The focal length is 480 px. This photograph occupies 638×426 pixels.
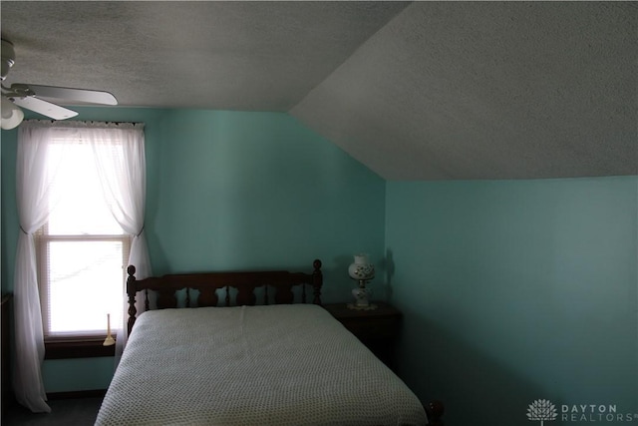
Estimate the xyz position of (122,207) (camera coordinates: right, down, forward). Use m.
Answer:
(-1.44, -0.04, 3.47)

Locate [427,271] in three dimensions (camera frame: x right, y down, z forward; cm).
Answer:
(74, 40, 327)

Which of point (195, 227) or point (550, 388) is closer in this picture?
point (550, 388)

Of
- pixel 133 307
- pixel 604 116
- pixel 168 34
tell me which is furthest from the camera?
pixel 133 307

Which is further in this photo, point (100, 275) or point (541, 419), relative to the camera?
point (100, 275)

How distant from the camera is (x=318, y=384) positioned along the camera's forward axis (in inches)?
82.1

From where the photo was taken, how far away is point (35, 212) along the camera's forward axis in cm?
334

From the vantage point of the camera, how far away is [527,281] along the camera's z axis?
2.30 metres

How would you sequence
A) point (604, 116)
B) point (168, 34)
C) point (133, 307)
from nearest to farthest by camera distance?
point (604, 116)
point (168, 34)
point (133, 307)

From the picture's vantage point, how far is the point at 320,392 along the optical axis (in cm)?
201

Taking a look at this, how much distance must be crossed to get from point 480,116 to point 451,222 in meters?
1.07

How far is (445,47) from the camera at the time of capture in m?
1.73

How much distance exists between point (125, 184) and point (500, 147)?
258 centimetres

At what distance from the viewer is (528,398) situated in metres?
2.26

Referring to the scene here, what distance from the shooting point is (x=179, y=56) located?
2.19 metres

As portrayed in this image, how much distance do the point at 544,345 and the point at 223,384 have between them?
146 cm

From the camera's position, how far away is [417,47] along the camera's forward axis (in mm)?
1816

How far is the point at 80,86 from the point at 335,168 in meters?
1.93

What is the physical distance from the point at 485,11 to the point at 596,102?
1.57 feet

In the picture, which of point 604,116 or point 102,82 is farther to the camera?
point 102,82

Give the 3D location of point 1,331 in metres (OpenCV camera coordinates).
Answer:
(-2.14, 0.80, 3.21)

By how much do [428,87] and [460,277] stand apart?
4.26 feet

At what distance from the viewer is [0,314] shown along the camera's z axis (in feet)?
10.4
